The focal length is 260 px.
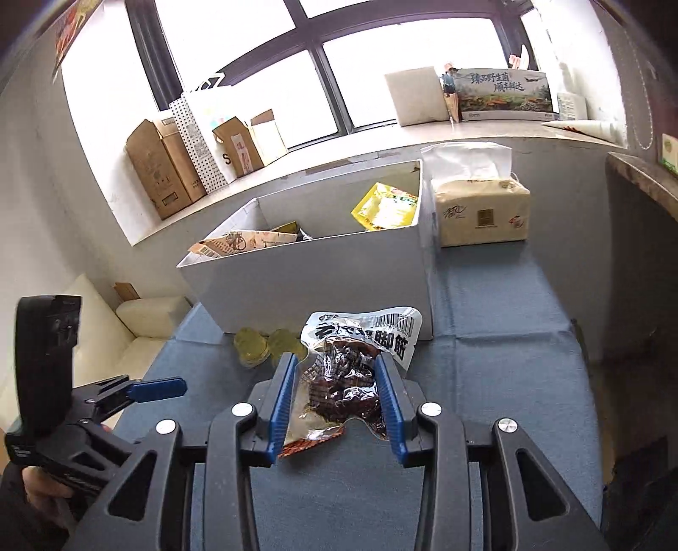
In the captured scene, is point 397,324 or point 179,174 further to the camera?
point 179,174

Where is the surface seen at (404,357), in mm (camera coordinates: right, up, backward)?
(40, -37, -142)

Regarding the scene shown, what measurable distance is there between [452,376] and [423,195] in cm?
16.4

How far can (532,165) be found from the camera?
12.34 inches

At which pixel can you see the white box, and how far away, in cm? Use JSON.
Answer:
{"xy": [314, 276], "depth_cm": 22.2}

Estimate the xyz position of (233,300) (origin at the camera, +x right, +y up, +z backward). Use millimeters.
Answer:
(-118, -9, -287)

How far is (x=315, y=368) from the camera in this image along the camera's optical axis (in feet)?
0.421

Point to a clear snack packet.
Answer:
[354,365]

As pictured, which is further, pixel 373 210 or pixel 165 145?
pixel 165 145

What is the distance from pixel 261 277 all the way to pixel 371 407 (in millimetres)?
172

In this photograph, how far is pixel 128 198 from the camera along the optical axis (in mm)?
716

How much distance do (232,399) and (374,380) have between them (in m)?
0.203

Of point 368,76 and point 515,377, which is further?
point 368,76

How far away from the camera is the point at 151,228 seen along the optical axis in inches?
32.70

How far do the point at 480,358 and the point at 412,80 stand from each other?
2.440 ft

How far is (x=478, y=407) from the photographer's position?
0.548 feet

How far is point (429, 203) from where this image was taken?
0.279 metres

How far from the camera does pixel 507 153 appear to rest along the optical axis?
248 mm

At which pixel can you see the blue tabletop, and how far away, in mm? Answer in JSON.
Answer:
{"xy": [500, 382], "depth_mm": 174}

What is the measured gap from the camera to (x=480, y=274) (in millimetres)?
275
